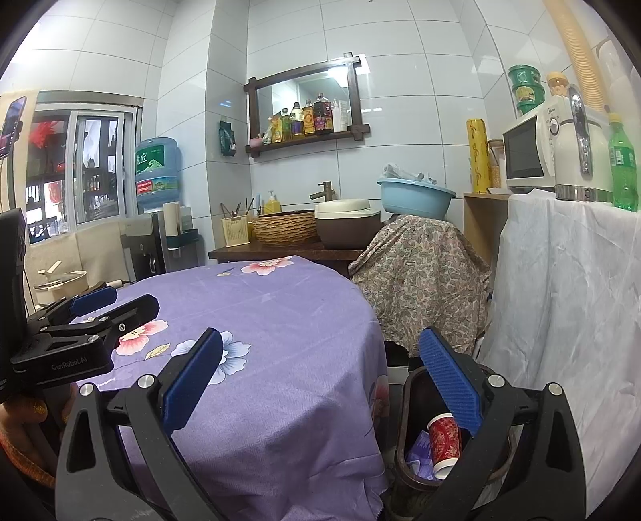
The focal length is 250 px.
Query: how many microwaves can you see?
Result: just one
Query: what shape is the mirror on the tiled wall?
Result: roughly rectangular
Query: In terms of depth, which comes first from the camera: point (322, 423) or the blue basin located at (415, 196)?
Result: point (322, 423)
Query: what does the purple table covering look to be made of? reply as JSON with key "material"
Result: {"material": "fabric"}
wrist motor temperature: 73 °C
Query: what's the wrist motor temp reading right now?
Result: The wrist motor temperature reads 73 °C.
